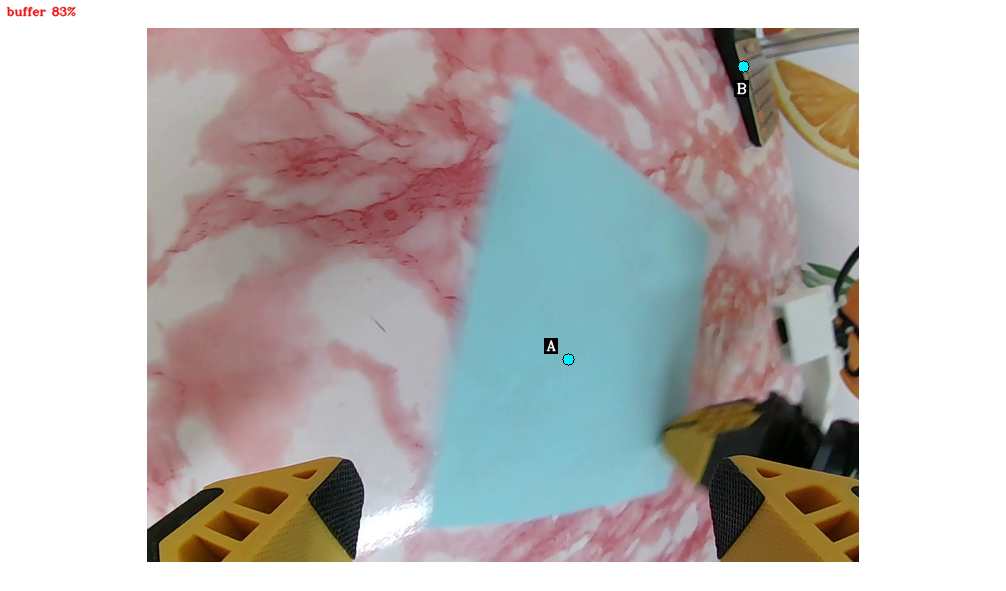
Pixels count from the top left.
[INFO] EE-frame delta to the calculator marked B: Right by 24.0 centimetres, then up by 12.2 centimetres, then forward by 34.1 centimetres
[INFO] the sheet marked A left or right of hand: Right
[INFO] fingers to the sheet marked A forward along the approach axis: 9.7 centimetres
